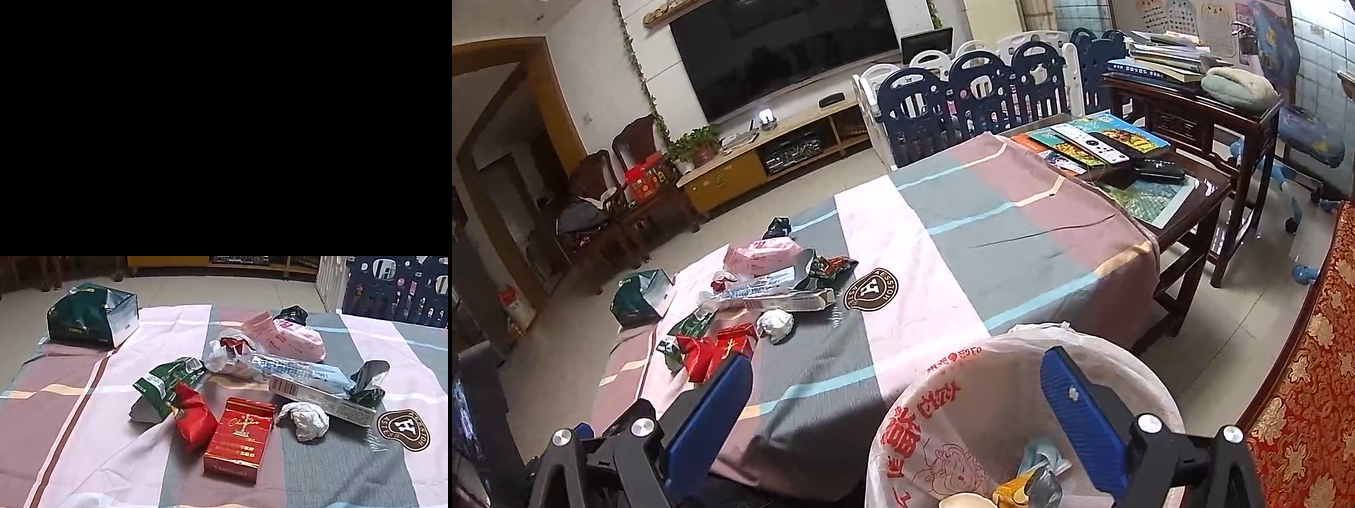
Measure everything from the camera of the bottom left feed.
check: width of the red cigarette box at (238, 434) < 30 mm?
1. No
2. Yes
1
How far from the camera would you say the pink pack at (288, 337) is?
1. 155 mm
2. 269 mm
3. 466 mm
3
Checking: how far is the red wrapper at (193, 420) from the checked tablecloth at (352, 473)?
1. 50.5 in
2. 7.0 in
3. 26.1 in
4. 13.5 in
2
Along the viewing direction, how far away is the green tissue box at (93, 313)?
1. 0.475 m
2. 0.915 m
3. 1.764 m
1
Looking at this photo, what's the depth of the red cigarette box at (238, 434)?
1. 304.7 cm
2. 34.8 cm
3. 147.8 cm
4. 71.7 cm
2
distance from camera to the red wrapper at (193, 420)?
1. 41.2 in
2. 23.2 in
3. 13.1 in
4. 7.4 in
3
